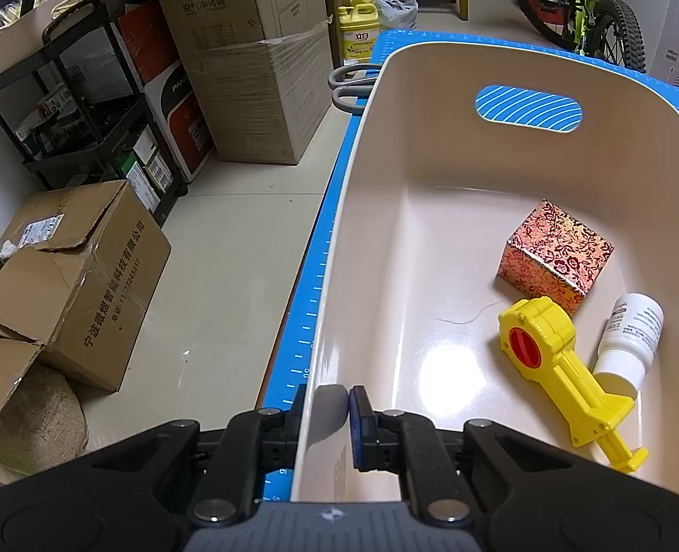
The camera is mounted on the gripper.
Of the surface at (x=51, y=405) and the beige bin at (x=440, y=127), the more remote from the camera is the surface at (x=51, y=405).
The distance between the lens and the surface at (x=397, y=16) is 1392 mm.
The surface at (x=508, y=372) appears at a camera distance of 217 mm.
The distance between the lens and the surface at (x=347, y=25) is 1188 mm.
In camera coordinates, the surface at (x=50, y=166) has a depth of 746 mm.
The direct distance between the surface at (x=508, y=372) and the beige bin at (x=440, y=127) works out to 173 mm.
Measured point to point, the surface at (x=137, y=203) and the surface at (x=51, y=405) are 461 mm apart.
